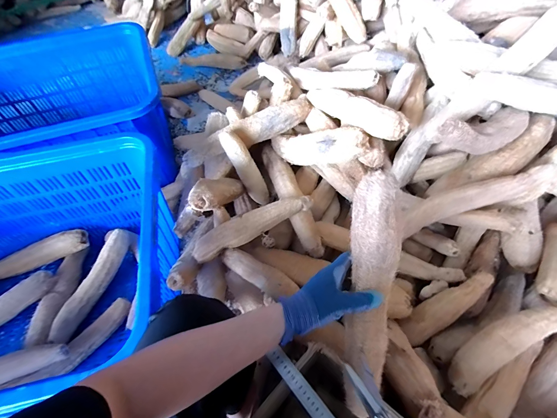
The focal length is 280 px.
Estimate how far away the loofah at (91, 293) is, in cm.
82.0
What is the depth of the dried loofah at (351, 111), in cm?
81.4
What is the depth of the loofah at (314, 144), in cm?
84.8
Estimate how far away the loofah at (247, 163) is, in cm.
86.9
